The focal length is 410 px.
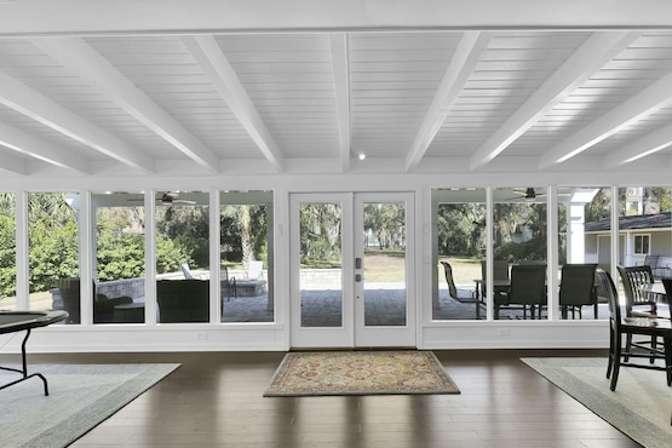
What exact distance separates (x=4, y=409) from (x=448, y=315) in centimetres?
474

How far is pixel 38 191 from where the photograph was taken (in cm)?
560

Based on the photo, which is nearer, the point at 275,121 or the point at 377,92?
the point at 377,92

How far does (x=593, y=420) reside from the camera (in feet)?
10.1

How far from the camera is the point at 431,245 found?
215 inches

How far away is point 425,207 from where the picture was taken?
18.0 ft

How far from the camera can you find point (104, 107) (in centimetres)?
343

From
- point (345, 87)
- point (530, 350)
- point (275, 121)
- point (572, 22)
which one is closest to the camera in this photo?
point (572, 22)

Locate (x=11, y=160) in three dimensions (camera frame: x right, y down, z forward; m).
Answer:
(-3.93, -0.77, 5.14)

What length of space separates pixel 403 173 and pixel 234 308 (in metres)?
2.89

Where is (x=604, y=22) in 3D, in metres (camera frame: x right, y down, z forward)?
(1.10, -0.83, 1.68)

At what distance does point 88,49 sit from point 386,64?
1.75 meters

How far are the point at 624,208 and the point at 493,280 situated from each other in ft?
6.40

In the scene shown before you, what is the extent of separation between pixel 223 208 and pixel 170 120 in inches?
82.3

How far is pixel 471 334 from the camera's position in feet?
17.5

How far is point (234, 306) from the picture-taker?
554 cm

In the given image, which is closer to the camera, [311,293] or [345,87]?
[345,87]

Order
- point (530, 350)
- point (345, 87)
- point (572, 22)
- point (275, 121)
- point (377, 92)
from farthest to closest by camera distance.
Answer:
point (530, 350)
point (275, 121)
point (377, 92)
point (345, 87)
point (572, 22)

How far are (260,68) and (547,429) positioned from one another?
3265mm

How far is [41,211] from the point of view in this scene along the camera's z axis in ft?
18.5

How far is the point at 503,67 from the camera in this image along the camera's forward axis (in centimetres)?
269

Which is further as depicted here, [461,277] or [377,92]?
[461,277]

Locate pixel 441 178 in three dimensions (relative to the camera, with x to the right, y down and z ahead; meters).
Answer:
(1.41, -0.60, 5.49)
